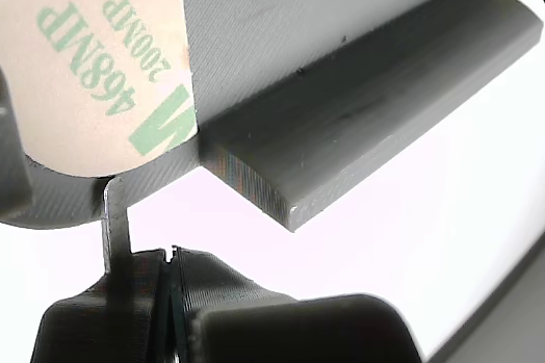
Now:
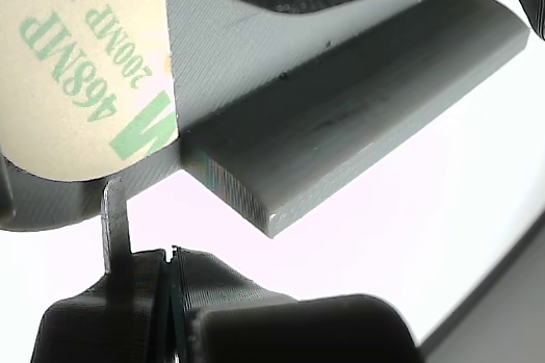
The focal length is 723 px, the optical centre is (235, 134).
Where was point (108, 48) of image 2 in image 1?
[126, 40]
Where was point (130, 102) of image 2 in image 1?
[148, 96]
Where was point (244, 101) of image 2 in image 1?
[262, 96]
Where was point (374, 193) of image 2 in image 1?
[391, 197]
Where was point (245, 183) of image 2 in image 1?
[266, 177]
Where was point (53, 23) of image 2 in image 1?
[70, 14]
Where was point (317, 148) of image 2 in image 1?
[337, 140]
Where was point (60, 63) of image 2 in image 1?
[78, 55]
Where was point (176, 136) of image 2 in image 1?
[195, 132]
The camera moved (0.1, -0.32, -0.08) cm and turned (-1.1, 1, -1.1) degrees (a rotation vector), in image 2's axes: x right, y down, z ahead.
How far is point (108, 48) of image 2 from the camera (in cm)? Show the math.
Match in image 1: (126, 40)
Lens distortion: small
With the camera's turn undone = (126, 40) rotated by (1.1, -1, 1.1) degrees = (115, 23)
Shift in y = 23 - 48 = -25 px
Pixels from centre = 23 - 134 = -111 px
Depth = (focal length · move down - pixels from centre · move ahead) / shift = (723 · (-0.32) - (-111) · (-0.08)) / (-25) = (-231.36 - 8.88) / (-25) = -240.24 / (-25) = 9.6 cm
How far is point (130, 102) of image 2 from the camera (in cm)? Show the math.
Match in image 1: (148, 96)
Lens distortion: small
With the camera's turn undone = (148, 96) rotated by (1.1, -1, 1.1) degrees = (136, 80)
Shift in y = 80 - 102 = -22 px
Pixels from centre = 80 - 134 = -54 px
Depth = (focal length · move down - pixels from centre · move ahead) / shift = (723 · (-0.32) - (-54) · (-0.08)) / (-22) = (-231.36 - 4.32) / (-22) = -235.68 / (-22) = 10.7 cm
